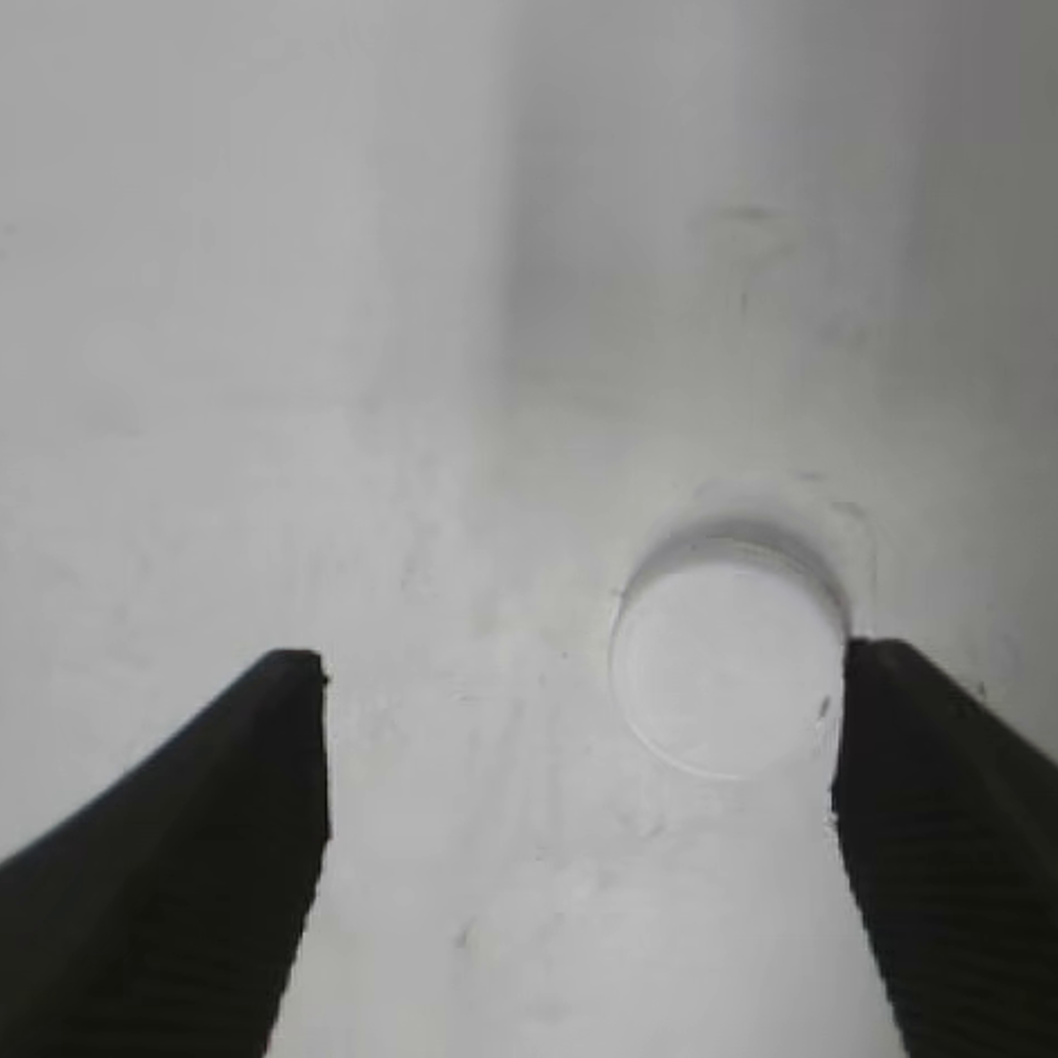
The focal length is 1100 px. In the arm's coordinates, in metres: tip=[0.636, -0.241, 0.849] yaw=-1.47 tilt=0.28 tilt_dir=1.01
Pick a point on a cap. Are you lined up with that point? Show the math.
Cap: at (729, 660)
Where the gripper would land: (667, 547)
Gap right in the image ≈ 0.012 m
Gap up in the image ≈ -0.020 m
Image right, in the arm's axes = (cos(yaw), sin(yaw)) = (cos(-1.47), sin(-1.47)) = (0.101, -0.995)
Image up, in the arm's axes = (-sin(yaw), cos(yaw)) = (0.995, 0.101)
Move = gap right × image right + gap up × image up = 0.012 × (0.101, -0.995) + (-0.020) × (0.995, 0.101) = (-0.019, -0.014) m
New position = tip + move = (0.636, -0.241) + (-0.019, -0.014) = (0.617, -0.255) m
Distance to move = √((-0.019)² + (-0.014)²) = 0.024 m
Lined up (within 0.02 m)? 0.024 ≥ 0.02, so no
